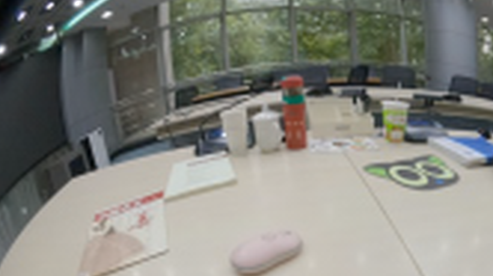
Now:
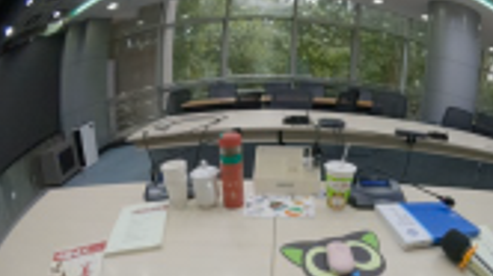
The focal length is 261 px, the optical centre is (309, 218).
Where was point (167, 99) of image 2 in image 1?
[174, 98]
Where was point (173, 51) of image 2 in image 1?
[173, 52]
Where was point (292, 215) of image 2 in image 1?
[358, 149]
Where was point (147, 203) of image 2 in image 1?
[200, 157]
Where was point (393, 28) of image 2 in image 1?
[386, 8]
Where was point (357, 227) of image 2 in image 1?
[421, 153]
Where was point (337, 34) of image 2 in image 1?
[330, 21]
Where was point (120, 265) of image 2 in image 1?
[189, 204]
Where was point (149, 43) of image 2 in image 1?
[145, 49]
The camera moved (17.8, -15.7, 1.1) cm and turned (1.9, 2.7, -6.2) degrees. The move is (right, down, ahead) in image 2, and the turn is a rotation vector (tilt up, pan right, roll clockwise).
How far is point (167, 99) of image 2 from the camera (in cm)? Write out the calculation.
Match in image 1: (174, 98)
Lens distortion: too large to triangulate
Depth ≈ 423.7 cm
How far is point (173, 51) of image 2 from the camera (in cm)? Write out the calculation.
Match in image 1: (173, 52)
Lens distortion: too large to triangulate
Depth ≈ 395.9 cm
